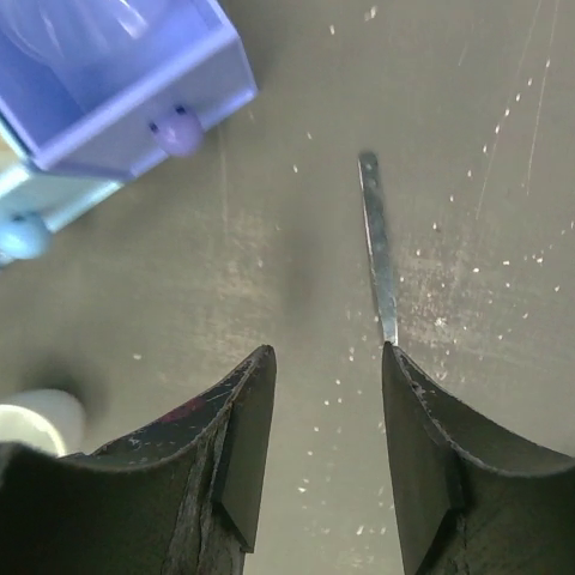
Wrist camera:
Tell me how far into the scene the small white round cup at x=41, y=418 sits, measured from the camera. Give it in inches. Roughly is fine. Write numbers in words.
eight inches

Tell me the sideways offset of the small white round cup at x=41, y=418 relative to the end effector. Give it in inches. Roughly is fine. Write numbers in words.
left: five inches

